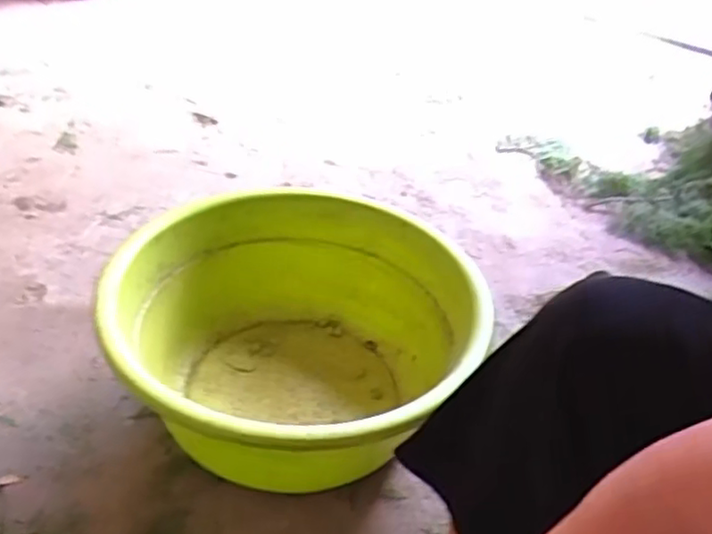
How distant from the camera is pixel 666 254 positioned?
1243 millimetres

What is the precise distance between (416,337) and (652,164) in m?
0.929

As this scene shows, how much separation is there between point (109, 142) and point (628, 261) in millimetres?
1065

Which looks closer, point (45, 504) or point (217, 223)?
point (45, 504)

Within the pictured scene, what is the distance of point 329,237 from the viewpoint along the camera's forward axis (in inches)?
38.39

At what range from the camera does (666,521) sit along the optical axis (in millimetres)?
289

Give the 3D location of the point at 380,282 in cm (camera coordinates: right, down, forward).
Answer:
(3.6, 2.3, 97.9)

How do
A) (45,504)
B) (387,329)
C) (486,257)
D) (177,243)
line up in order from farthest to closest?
(486,257) > (387,329) > (177,243) > (45,504)

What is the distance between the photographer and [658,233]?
1.280 meters

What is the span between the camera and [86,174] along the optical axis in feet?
4.175

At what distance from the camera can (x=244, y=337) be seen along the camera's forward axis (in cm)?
96.9

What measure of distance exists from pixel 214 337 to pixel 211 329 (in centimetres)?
1.3

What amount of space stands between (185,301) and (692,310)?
691 mm

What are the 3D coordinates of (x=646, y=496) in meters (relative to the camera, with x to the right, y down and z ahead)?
(0.130, 0.102, 0.298)

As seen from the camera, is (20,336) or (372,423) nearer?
(372,423)

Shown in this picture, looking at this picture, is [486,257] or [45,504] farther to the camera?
[486,257]

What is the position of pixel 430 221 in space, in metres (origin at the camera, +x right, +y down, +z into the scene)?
(0.145, -0.089, 1.298)

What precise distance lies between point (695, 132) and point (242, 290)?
128.9 cm

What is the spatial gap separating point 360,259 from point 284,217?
12.6 centimetres

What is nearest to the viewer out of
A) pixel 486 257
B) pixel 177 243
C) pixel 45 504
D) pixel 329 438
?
pixel 329 438

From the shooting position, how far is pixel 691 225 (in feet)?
4.210

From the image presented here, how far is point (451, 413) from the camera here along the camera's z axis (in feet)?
1.579

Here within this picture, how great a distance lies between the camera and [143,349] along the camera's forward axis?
0.902 meters
